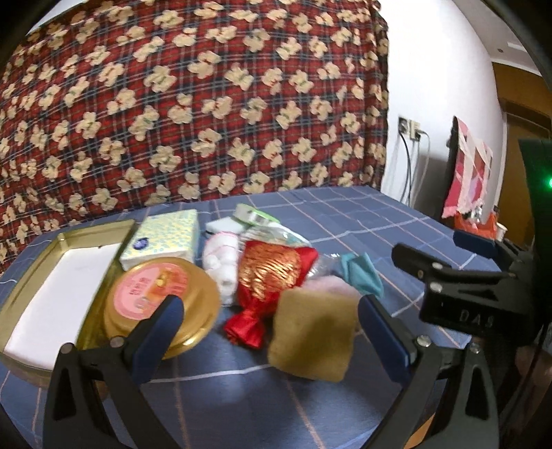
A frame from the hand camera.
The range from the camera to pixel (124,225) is 11.7 inches.
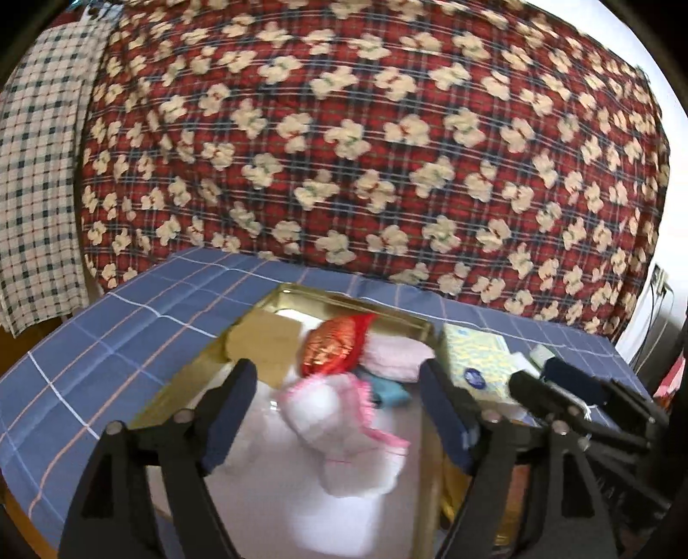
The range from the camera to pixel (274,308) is 12.9 inches.
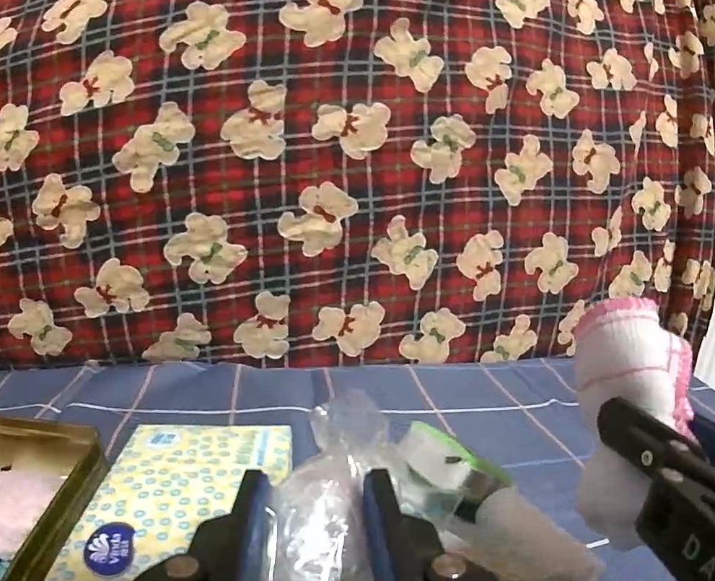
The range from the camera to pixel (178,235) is 15.3 inches.
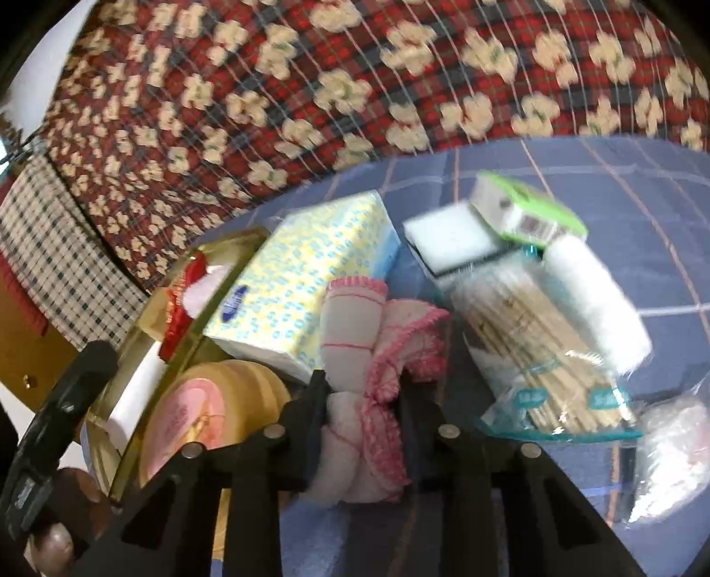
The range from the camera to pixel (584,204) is 6.5 inches.
